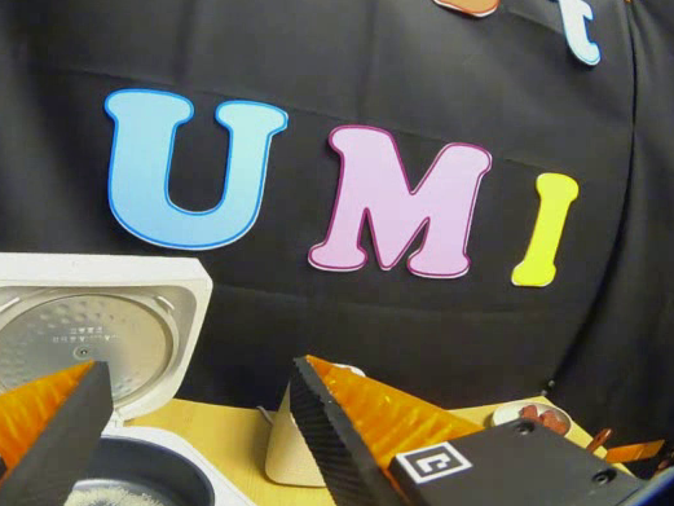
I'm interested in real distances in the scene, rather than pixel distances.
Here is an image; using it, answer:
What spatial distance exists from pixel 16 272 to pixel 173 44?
57.9cm

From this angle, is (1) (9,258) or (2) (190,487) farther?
(2) (190,487)

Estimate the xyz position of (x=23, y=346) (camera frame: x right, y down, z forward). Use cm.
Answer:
(-27.1, 11.5, 29.4)

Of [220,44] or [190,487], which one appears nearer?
[190,487]

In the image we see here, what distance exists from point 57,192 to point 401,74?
71.2 centimetres

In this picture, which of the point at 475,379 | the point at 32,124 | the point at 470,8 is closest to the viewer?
the point at 32,124

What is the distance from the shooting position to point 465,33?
0.768m

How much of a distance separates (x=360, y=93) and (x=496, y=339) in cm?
68.8

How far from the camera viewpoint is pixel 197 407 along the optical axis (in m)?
0.749

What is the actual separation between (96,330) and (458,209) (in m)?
0.703

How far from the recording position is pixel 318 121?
722mm

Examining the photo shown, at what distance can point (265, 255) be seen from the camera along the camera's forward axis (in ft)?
2.437

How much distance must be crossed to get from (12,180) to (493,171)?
3.142 feet

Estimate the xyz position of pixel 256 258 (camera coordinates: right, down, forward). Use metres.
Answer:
(-0.143, 0.011, 0.739)

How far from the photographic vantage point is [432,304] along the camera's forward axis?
0.855 m

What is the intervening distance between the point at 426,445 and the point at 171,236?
67.0cm

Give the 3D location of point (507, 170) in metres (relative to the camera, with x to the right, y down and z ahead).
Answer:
(0.383, -0.176, 0.841)

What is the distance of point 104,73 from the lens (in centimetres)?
58.0

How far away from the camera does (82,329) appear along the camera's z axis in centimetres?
32.8

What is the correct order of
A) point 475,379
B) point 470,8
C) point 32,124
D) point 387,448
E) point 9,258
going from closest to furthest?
point 387,448, point 9,258, point 32,124, point 470,8, point 475,379

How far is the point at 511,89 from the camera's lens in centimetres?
81.3

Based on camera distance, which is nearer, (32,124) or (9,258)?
(9,258)

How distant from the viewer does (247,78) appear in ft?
2.188
